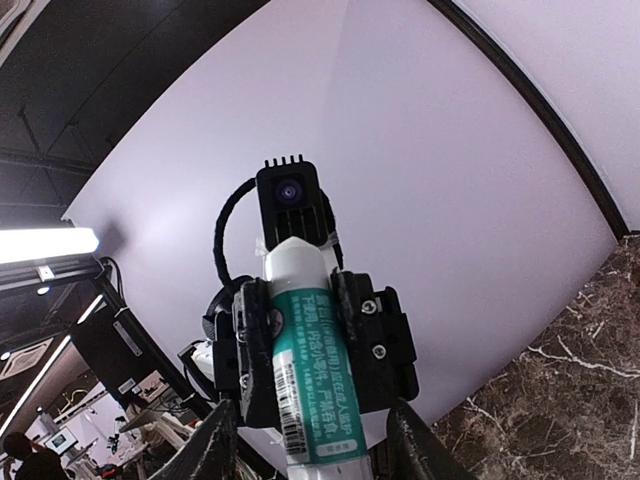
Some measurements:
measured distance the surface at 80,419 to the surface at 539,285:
3639 millimeters
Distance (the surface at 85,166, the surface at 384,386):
3426 millimeters
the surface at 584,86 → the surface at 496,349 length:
555 millimeters
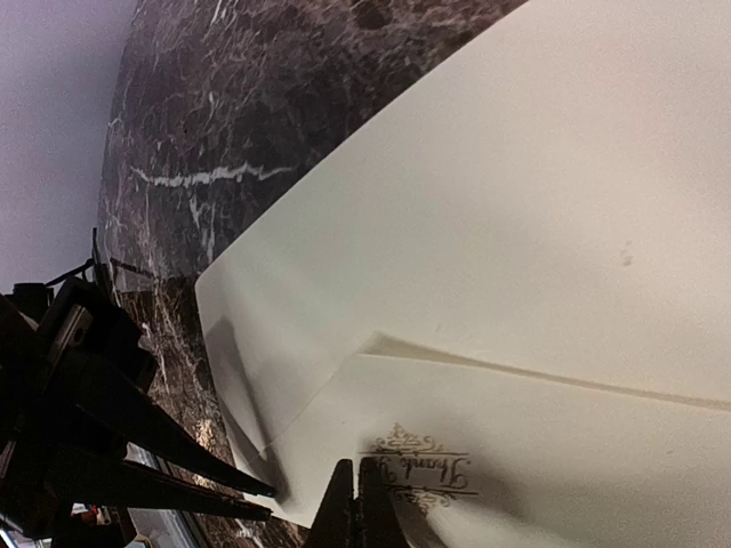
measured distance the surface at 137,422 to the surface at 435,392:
92 millimeters
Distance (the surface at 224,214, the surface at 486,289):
117 millimeters
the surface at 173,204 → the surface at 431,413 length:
189 millimeters
